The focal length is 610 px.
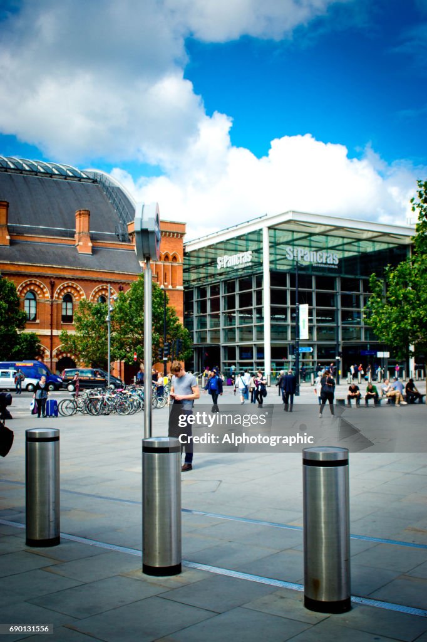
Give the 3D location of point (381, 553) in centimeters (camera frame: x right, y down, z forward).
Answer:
(148, 204, 534)

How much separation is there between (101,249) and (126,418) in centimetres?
4533

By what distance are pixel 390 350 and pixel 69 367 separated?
109 ft

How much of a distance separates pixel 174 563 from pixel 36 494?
61.4 inches

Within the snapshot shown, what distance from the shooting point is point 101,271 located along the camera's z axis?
60781 mm

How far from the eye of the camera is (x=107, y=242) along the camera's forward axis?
66688 millimetres

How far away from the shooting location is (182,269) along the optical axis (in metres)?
68.6

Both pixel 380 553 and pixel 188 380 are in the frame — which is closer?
pixel 380 553

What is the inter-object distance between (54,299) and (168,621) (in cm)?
5631

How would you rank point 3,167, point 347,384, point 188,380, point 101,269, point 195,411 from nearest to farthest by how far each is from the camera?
point 188,380 → point 195,411 → point 347,384 → point 101,269 → point 3,167

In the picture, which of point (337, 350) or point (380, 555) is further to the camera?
point (337, 350)

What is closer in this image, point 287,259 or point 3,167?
point 287,259

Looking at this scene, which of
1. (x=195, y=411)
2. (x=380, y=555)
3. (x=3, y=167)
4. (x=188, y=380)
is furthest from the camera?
(x=3, y=167)

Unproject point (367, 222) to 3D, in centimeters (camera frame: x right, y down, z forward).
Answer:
(1586, -1007, 6238)

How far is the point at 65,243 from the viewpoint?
65000 millimetres

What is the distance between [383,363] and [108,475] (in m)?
57.6

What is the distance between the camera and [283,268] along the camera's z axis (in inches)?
2308

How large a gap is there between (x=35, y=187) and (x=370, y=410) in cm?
5921

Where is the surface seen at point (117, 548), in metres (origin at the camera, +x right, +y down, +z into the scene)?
(-0.87, 2.05, 5.48)

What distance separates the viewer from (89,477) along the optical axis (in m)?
9.41

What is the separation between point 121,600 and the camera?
13.7 ft

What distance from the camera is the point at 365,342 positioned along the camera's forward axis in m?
62.8

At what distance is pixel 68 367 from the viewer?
5834cm
